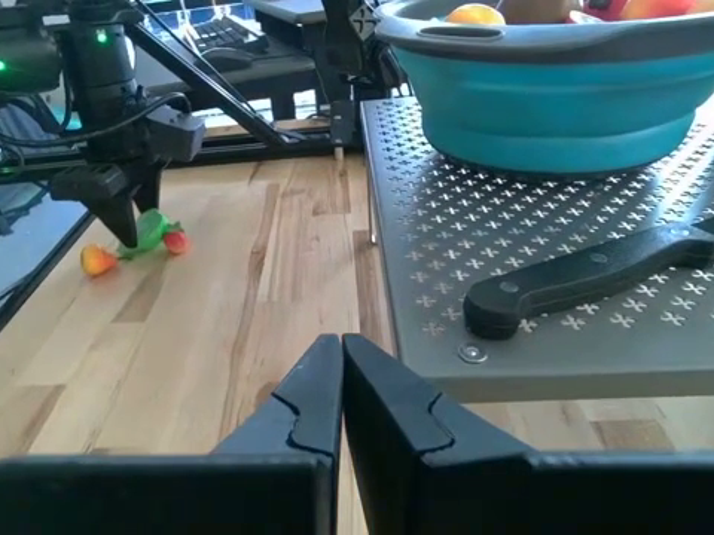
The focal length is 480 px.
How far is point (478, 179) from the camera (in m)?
0.262
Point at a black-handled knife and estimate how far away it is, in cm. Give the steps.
Location: (586, 275)
Edge pixels: (610, 241), (626, 289)
Apparent span = √((626 − 610)² + (289 − 241)²) = 51 px
True span ≈ 1.9 cm
Depth = focal length × true span / apparent span = 480 × 1.9 / 51 = 17.9 cm
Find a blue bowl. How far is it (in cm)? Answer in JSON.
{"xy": [561, 98], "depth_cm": 20.3}
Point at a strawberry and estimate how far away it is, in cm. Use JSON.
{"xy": [98, 260], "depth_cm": 47.8}
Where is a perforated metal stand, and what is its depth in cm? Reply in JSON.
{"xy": [667, 341], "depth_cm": 15.1}
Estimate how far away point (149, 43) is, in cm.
61.3
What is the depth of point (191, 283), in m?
0.451
